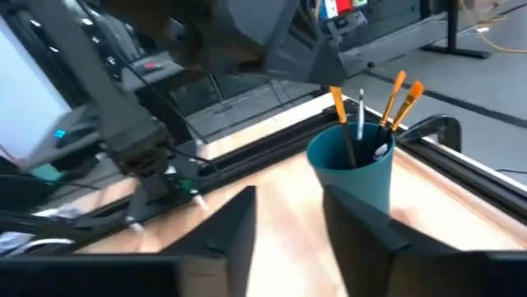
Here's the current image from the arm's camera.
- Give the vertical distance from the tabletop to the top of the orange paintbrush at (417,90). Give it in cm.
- approximately 15.4cm
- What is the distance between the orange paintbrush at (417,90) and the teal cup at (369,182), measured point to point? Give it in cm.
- approximately 8.5cm
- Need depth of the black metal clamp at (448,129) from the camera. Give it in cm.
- approximately 36.1cm
